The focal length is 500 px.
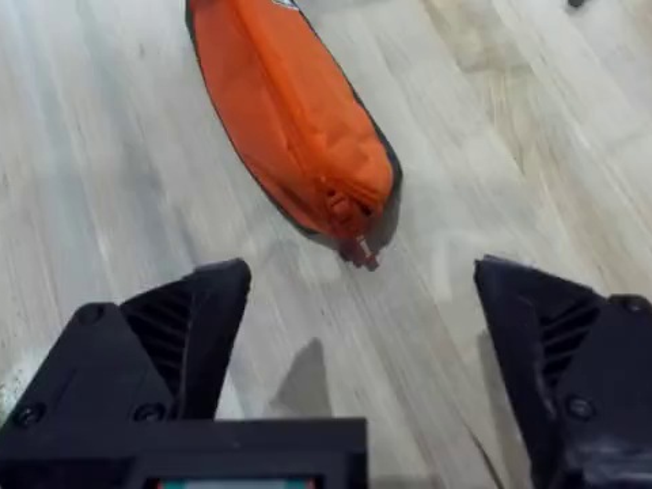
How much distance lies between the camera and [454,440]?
282 millimetres

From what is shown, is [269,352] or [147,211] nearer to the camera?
[269,352]

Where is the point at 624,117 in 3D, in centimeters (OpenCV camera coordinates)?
(20.3, -8.7, 32.4)

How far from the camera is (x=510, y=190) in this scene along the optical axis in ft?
1.051

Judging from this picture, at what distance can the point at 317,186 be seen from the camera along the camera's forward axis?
0.862 feet

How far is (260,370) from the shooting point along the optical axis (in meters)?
0.310

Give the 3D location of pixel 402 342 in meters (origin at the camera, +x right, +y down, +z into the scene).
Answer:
(0.047, 0.060, 0.302)

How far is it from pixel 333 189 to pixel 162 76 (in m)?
0.205

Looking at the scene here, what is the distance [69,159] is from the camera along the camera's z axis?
376 mm

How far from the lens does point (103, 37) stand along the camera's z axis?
406mm

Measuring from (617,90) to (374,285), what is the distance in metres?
0.217

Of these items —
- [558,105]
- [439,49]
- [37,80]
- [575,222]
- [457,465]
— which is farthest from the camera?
[37,80]

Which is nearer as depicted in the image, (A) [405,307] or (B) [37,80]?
(A) [405,307]

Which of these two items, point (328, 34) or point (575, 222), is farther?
point (328, 34)

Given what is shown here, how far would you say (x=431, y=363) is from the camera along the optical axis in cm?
29.6

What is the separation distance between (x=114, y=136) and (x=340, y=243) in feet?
0.622

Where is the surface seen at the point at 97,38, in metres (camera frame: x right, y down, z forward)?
(-0.182, -0.164, 0.407)

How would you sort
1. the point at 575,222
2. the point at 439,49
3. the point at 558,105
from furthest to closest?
the point at 439,49
the point at 558,105
the point at 575,222

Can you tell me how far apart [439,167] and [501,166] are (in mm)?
42

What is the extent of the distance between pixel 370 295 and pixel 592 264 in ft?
0.459

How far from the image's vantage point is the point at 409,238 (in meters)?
0.321

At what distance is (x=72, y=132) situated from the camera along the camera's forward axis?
0.383m
